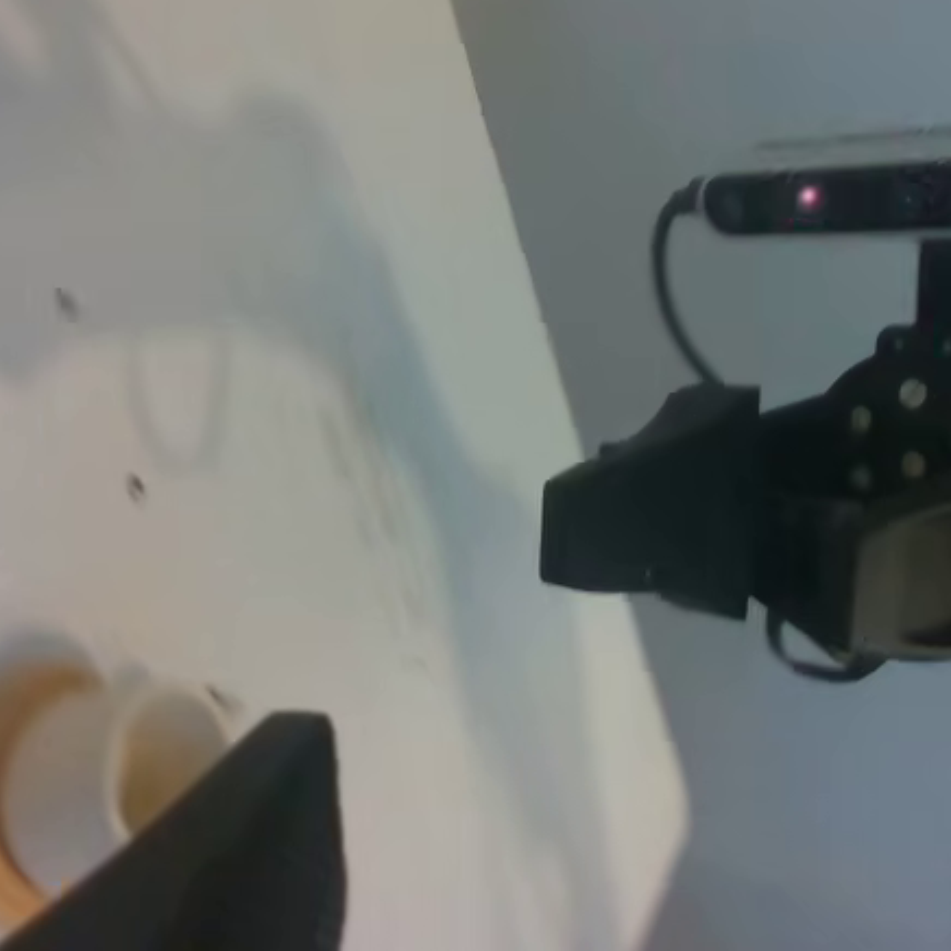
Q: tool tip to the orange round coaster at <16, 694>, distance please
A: 30.8 cm.
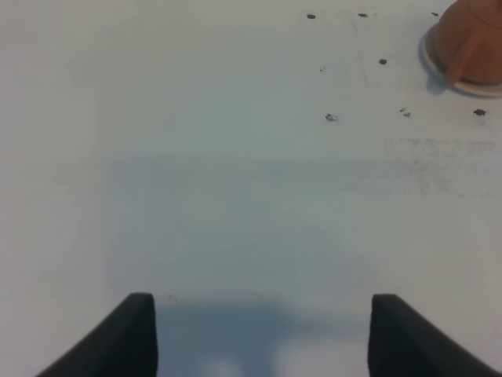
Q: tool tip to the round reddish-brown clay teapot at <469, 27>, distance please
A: 38.1 cm.
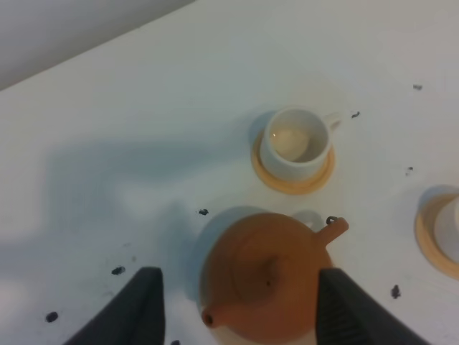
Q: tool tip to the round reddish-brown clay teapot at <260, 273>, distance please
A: 15.4 cm.
